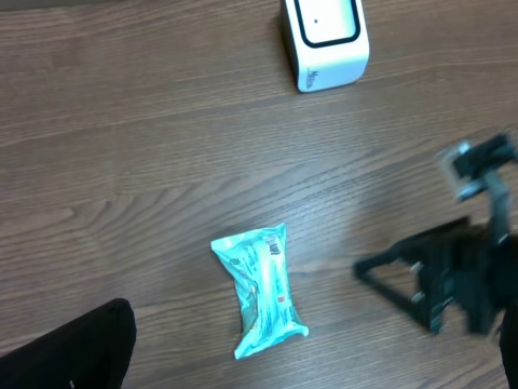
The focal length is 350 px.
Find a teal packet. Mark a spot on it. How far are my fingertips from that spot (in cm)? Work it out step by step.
Where the fingertips would meet: at (309, 319), depth ≈ 9.5 cm
Teal packet: at (249, 252), depth ≈ 37.7 cm
Forward = object depth − fingertip depth = 37.7 − 9.5 = 28.2 cm
Right of the fingertips ≈ -6.7 cm
Down from the fingertips ≈ 2.7 cm
Total distance = √(forward² + right² + down²) = √(28.2² + (-6.7)² + 2.7²) = 29.1 cm
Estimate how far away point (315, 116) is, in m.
0.452
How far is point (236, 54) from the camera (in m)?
0.453
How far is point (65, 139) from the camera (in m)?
0.401
